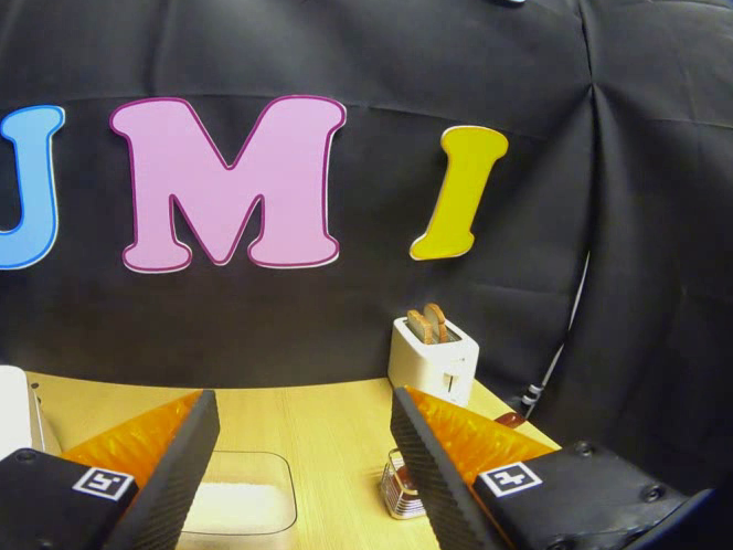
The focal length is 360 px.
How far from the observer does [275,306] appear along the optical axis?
2.035 feet

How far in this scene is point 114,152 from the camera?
1.321ft

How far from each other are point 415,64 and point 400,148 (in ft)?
0.528

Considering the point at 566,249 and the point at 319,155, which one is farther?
the point at 566,249

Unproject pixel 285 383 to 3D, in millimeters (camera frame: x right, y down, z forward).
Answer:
(-157, 258, 688)

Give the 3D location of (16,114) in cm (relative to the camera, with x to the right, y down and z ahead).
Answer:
(-54.5, -28.4, 29.3)

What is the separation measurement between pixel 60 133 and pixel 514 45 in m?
0.807

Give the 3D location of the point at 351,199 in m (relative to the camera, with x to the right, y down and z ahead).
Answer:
(-0.022, -0.137, 0.557)

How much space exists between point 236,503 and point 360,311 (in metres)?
0.449

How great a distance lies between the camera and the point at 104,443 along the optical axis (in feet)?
0.261

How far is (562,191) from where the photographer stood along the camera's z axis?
65.4 cm

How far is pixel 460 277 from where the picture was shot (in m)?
0.727

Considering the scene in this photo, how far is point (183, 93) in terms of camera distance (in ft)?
1.277

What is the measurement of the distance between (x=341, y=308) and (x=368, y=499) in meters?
0.395

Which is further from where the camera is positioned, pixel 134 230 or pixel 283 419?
pixel 283 419

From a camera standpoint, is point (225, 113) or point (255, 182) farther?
point (255, 182)

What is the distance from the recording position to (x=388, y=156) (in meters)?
0.536

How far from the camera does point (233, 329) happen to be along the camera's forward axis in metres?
0.615

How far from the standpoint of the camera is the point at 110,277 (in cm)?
49.9

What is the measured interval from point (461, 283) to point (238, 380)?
51.3cm

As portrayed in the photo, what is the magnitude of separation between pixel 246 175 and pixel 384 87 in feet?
0.863
